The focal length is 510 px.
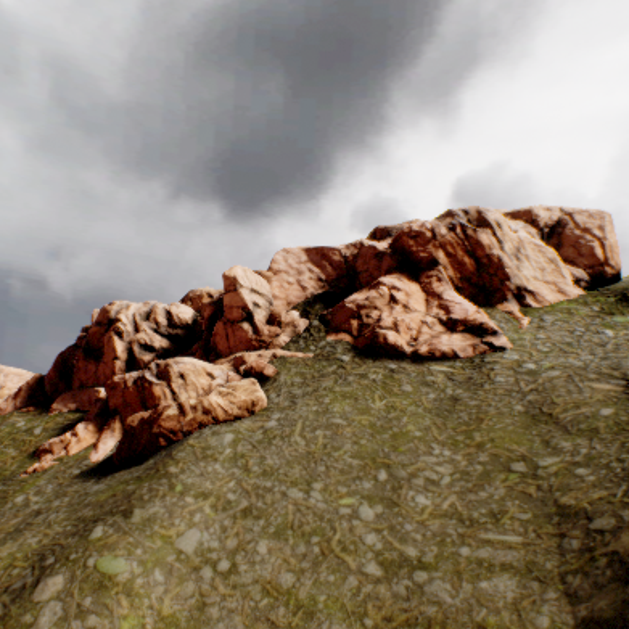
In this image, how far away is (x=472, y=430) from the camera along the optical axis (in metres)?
32.3

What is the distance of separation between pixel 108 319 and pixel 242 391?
2419 cm

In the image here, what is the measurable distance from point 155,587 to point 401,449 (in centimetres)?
1606

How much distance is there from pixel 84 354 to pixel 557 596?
49.6m

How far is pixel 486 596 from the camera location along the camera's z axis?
64.4 feet

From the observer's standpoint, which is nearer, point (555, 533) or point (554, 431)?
point (555, 533)

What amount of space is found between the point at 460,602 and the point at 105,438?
30820mm

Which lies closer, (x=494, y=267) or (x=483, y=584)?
(x=483, y=584)

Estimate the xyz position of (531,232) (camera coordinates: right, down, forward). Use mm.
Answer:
(23001, -8513, 58220)

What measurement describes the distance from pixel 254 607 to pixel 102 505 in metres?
11.4

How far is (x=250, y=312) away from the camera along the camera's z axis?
50795mm

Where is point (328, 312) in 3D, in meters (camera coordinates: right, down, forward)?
(1.22, 0.02, 50.08)

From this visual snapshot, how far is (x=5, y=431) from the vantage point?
156 feet

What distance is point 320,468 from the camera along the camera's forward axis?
96.3ft

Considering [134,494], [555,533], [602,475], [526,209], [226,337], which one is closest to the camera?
[555,533]

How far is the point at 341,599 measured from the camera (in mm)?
20564

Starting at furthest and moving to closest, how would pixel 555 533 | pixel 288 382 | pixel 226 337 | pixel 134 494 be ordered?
pixel 226 337 → pixel 288 382 → pixel 134 494 → pixel 555 533

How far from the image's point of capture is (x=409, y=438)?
3210cm

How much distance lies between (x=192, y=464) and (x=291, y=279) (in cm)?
3088

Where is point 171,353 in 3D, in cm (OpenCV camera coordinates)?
(-1605, 443, 5591)

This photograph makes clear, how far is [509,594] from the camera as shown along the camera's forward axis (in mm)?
19531

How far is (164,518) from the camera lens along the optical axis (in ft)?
81.9

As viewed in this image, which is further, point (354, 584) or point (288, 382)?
point (288, 382)
